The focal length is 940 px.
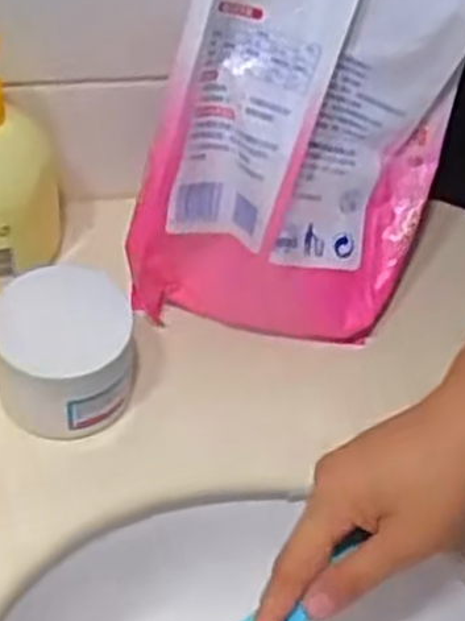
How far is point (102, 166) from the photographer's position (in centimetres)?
70.0

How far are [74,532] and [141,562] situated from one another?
79mm

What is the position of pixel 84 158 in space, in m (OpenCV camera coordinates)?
(-0.107, -0.109, 0.681)

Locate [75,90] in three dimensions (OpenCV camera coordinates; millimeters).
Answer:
(-98, -136, 587)

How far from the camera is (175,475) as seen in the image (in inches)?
20.98

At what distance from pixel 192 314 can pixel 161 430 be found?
8.9cm

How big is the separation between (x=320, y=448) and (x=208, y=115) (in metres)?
0.202

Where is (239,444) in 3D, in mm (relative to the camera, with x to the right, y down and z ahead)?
(3, 79, 553)

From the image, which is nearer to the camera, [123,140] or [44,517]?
[44,517]

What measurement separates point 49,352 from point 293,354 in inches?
6.91

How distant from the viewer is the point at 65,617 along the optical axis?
548 millimetres

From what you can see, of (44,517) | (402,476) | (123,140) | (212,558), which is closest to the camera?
(402,476)

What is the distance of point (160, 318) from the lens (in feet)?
1.955

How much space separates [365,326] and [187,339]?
0.111m

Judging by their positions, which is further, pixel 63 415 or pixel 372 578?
pixel 63 415

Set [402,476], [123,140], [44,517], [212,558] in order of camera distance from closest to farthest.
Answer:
[402,476] < [44,517] < [212,558] < [123,140]

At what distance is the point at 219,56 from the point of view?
523mm

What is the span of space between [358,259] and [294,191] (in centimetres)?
6.8

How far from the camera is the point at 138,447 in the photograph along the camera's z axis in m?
0.537

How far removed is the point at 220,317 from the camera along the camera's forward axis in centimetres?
60.5

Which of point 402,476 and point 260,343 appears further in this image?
point 260,343

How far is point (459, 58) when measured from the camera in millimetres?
540

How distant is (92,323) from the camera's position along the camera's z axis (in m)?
0.507
